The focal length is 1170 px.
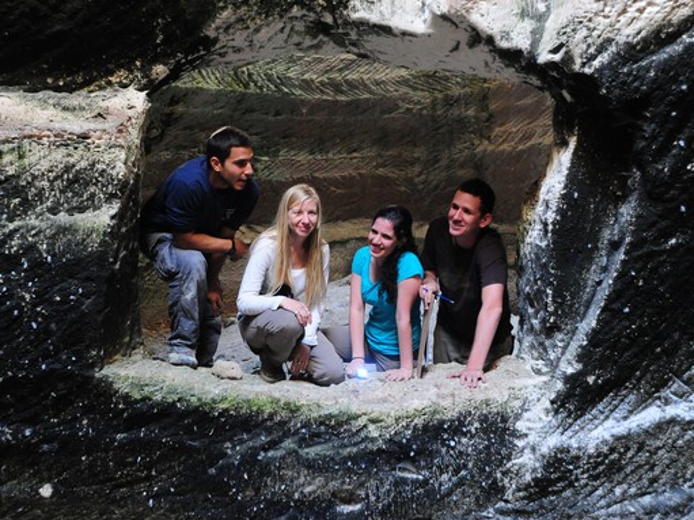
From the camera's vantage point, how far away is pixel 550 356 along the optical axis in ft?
11.2

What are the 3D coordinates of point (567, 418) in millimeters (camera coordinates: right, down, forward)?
(618, 446, 3273)

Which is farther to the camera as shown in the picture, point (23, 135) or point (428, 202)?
point (428, 202)

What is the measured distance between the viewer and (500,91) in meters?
5.68

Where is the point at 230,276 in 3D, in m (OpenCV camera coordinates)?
(-0.54, 0.08, 5.40)

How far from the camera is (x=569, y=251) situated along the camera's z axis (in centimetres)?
335

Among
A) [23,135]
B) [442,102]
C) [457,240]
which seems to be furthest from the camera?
[442,102]

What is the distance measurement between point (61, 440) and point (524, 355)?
53.7 inches

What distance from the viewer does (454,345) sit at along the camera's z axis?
3.84 metres

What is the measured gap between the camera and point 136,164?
326cm

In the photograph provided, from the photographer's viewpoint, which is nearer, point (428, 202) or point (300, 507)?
point (300, 507)

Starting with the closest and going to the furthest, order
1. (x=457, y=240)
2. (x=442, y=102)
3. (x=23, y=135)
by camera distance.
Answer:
(x=23, y=135) < (x=457, y=240) < (x=442, y=102)

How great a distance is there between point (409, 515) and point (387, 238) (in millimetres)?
909

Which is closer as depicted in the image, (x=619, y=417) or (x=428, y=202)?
(x=619, y=417)

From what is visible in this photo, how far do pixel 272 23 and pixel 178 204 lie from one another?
621 millimetres

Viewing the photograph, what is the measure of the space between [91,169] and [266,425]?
0.85 m

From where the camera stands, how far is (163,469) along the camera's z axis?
3.20m

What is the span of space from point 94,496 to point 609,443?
1.42 meters

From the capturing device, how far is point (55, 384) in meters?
3.16

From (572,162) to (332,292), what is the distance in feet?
7.63

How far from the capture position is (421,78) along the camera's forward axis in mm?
5628

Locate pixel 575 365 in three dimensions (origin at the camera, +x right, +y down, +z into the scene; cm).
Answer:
(64, 30, 327)

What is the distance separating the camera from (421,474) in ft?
10.6
